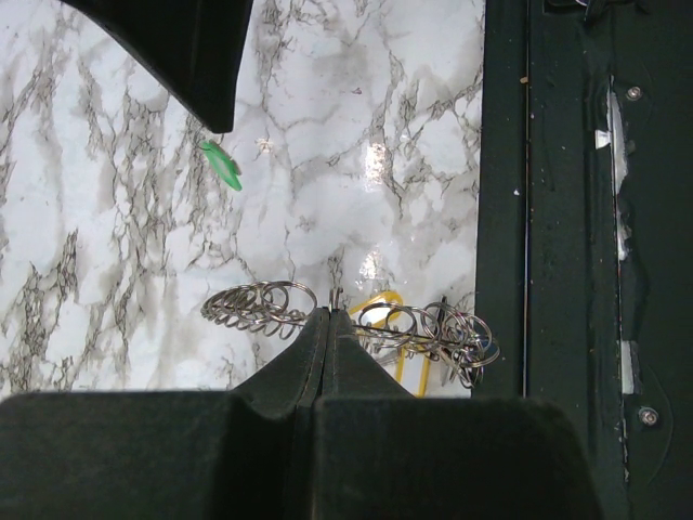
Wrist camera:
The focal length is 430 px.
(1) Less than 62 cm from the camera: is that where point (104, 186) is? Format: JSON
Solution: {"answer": true}
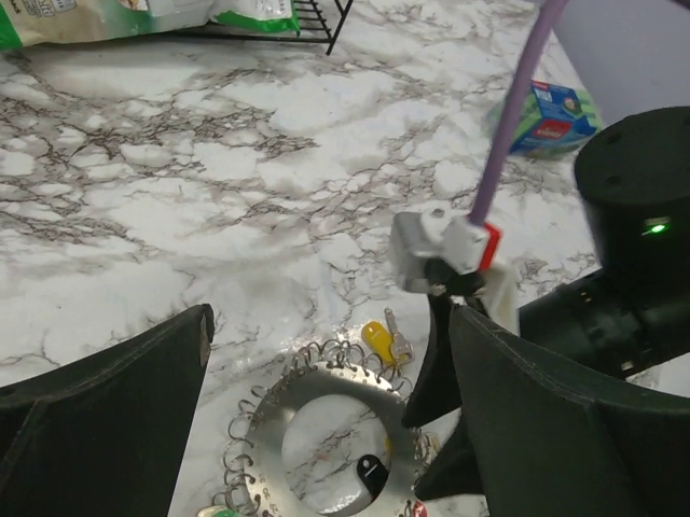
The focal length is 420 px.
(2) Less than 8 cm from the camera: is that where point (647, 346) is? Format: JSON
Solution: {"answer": false}
